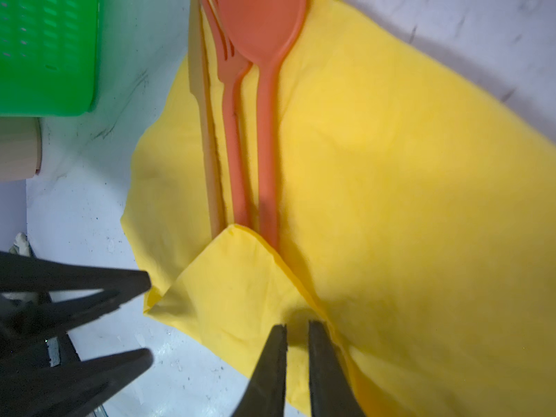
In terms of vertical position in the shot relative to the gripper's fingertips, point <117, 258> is further up.
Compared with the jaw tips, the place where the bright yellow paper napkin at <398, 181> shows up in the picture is higher.
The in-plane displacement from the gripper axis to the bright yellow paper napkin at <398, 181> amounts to 3.3 cm to the right and 6.0 cm up.
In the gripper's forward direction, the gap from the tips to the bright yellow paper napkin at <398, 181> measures 0.6 cm.
